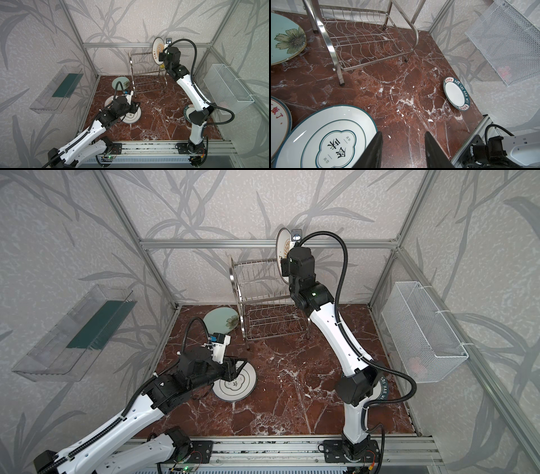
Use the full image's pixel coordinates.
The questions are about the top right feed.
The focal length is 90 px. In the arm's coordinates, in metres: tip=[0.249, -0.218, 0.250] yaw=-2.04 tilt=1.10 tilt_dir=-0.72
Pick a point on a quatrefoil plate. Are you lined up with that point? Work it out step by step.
Quatrefoil plate: at (321, 138)
Spot straight below the gripper: (368, 145)
Gap right in the image ~ -0.116 m
Gap up in the image ~ 0.015 m
Image right, in the arm's axes = (cos(yaw), sin(yaw)) = (cos(-2.04), sin(-2.04)) = (-0.452, -0.892)
Image up, in the arm's axes = (-sin(yaw), cos(yaw)) = (0.892, -0.452)
Move = gap right * image right + gap up * image up = -0.116 * (-0.452, -0.892) + 0.015 * (0.892, -0.452) = (0.066, 0.097) m
Goal = tip + move = (0.249, -0.218) + (0.066, 0.097) = (0.315, -0.121) m
Length of the move = sqrt(0.066**2 + 0.097**2) = 0.117 m
Lined up (within 0.02 m)? 0.117 >= 0.02, so no
